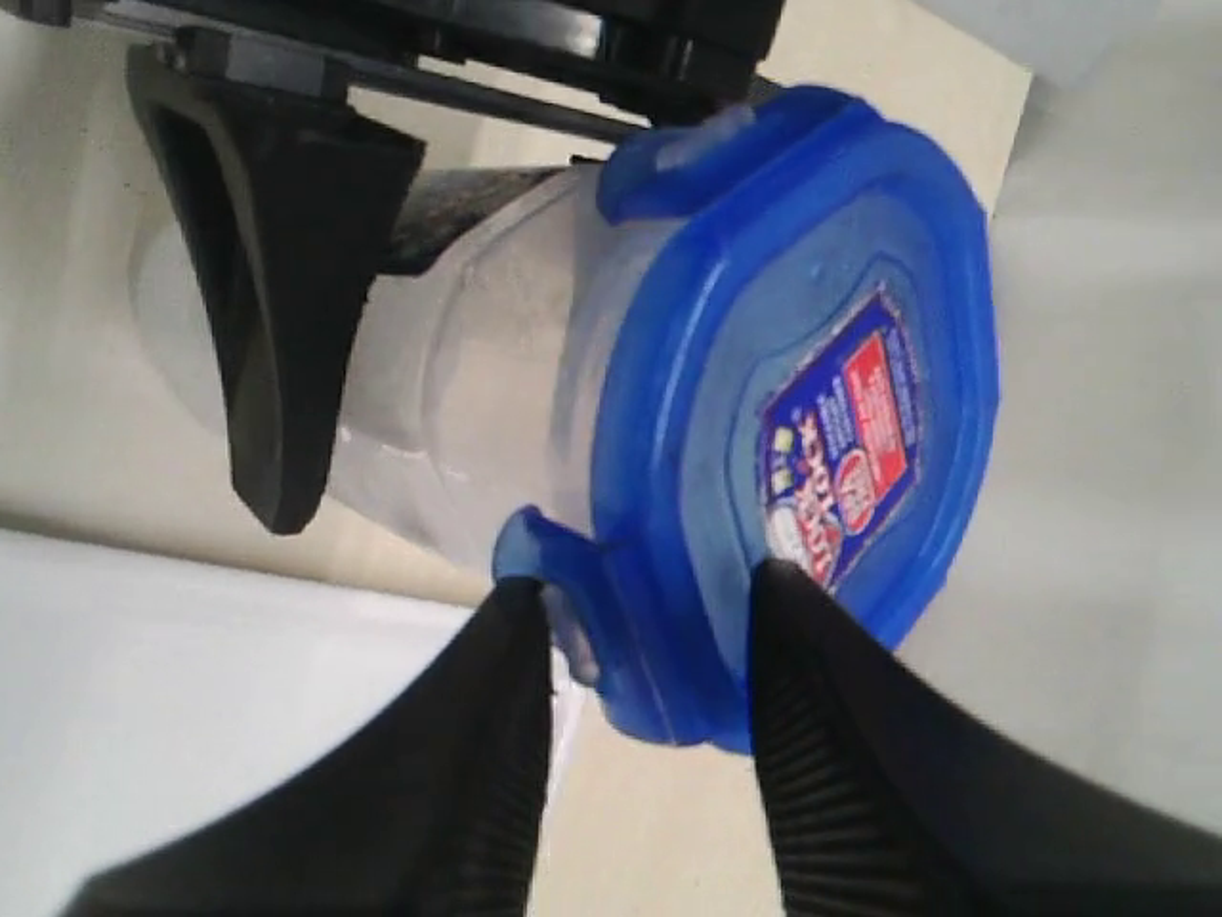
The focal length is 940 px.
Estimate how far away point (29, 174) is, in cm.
20.7
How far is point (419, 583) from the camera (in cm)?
29.5
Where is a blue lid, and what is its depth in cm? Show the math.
Pixel: (799, 405)
Opposite edges: (676, 742), (856, 100)
Span in pixels = sqrt((856 - 676)^2 + (742 - 100)^2) = 667 px
Actual span: about 8.4 cm
Distance from the camera = focal length * actual span / span in pixels = 940 * 8.4 / 667 = 11.8 cm
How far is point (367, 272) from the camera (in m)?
0.12
